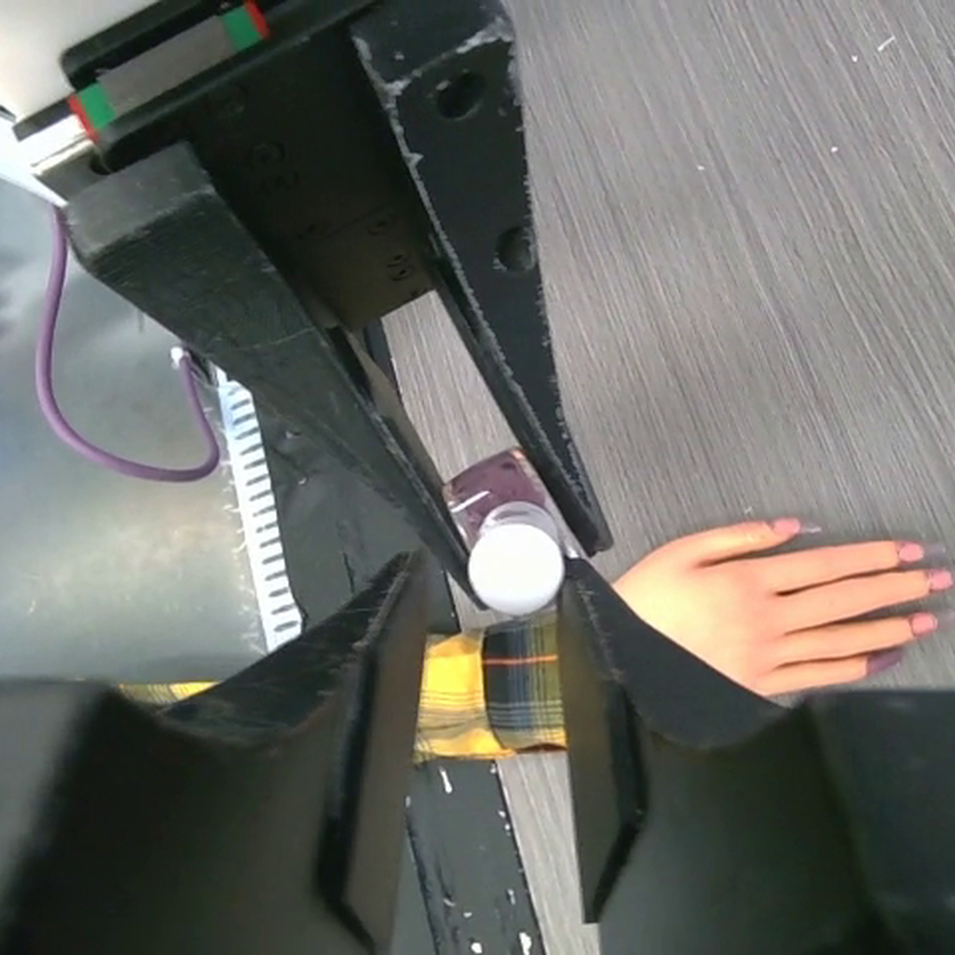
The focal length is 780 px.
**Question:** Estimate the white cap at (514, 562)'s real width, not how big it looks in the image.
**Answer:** Around 1.6 centimeters

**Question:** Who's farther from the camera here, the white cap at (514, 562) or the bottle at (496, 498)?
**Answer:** The bottle

